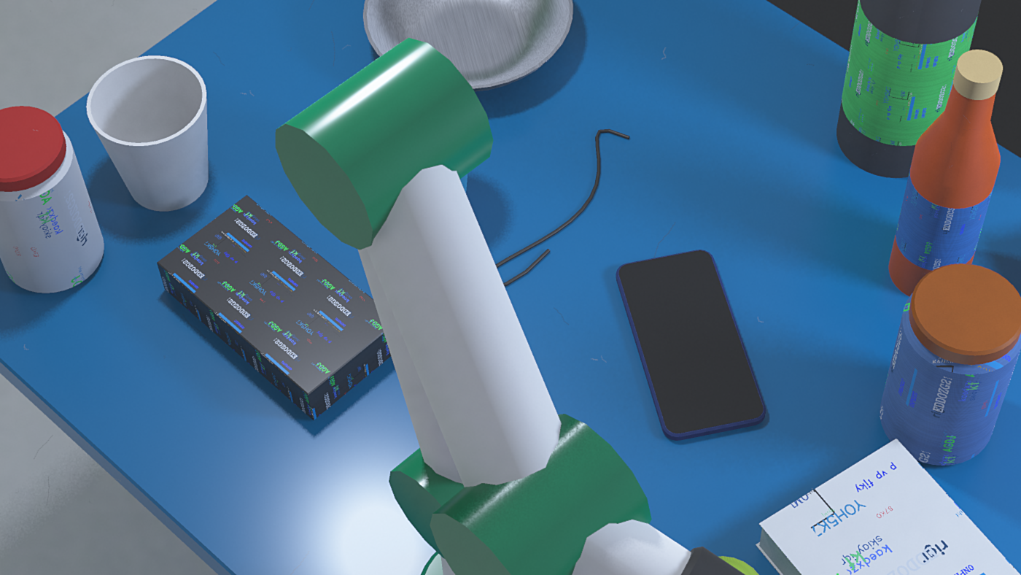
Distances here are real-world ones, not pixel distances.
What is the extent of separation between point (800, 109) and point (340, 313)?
0.43 meters

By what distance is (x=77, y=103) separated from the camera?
158.5 cm

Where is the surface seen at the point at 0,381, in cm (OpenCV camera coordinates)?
(-59.5, 11.0, 222.0)

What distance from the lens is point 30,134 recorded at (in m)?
1.38

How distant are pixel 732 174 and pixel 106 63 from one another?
4.047 feet

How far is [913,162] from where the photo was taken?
4.446 feet

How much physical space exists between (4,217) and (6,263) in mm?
70

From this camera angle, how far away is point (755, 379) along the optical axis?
139.9 centimetres

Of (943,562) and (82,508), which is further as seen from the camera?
(82,508)

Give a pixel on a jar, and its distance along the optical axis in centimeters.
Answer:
(952, 363), 125.9 centimeters

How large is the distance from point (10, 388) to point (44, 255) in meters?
0.83

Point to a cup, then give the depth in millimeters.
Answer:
[152, 115], 1521 millimeters

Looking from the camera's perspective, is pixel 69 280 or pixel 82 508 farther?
pixel 82 508

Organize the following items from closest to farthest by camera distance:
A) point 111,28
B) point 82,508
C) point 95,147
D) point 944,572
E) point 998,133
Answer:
point 944,572
point 95,147
point 998,133
point 82,508
point 111,28

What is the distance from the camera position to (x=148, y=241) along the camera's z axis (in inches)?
58.98

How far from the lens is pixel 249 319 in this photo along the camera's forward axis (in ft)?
4.62

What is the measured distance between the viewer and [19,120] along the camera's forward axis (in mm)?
1390

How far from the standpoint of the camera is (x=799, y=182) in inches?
59.62

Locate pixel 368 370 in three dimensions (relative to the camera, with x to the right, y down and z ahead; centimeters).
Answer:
(-10.5, 6.1, 141.4)
